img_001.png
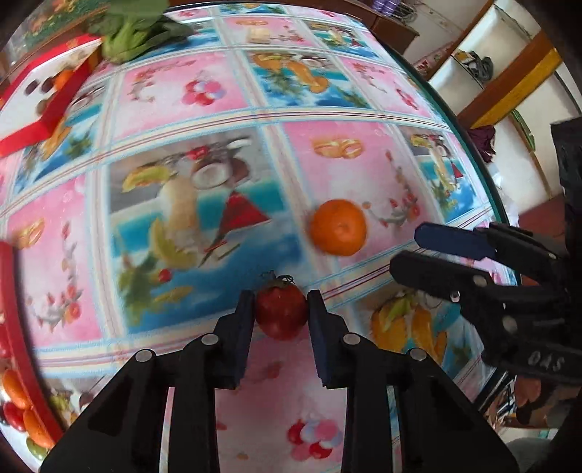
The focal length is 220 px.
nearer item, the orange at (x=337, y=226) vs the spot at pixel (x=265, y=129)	the orange at (x=337, y=226)
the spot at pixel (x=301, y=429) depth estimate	11 centimeters
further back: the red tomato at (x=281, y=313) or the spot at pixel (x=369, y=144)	the spot at pixel (x=369, y=144)
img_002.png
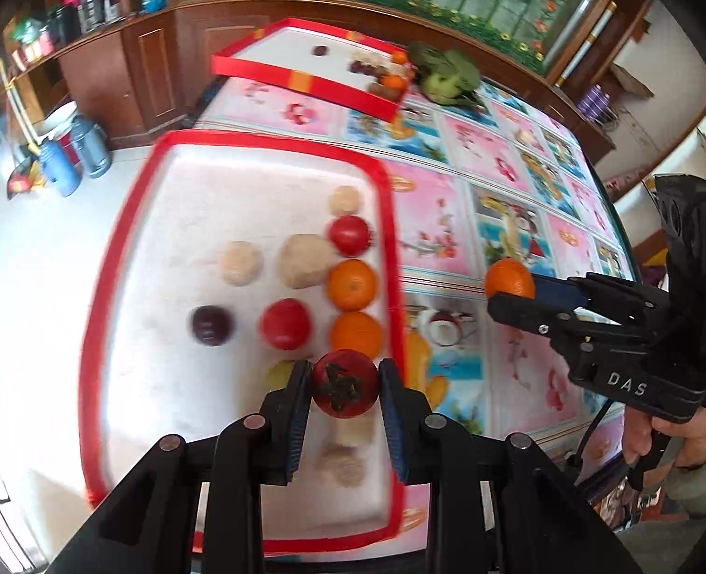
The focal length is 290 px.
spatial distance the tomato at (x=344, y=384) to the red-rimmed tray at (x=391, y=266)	12 centimeters
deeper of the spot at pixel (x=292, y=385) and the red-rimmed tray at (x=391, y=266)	the red-rimmed tray at (x=391, y=266)
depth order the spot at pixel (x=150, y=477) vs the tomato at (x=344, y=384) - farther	the tomato at (x=344, y=384)
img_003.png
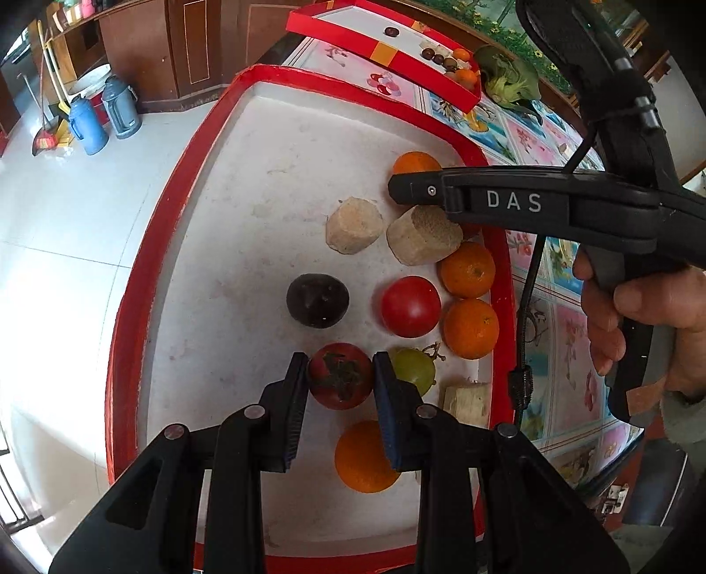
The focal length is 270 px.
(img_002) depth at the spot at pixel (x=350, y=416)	11 centimeters
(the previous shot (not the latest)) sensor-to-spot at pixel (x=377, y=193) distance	25 centimeters
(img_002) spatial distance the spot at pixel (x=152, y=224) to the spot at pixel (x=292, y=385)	18 centimeters
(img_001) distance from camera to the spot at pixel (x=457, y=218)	20 centimeters
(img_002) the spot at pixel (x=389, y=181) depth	23 centimeters
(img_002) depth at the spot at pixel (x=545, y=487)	5 centimeters
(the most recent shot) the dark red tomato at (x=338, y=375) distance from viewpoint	10 centimeters
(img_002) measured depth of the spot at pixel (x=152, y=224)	18 centimeters
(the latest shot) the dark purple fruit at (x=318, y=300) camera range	12 centimeters
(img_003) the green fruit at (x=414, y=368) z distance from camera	12 centimeters
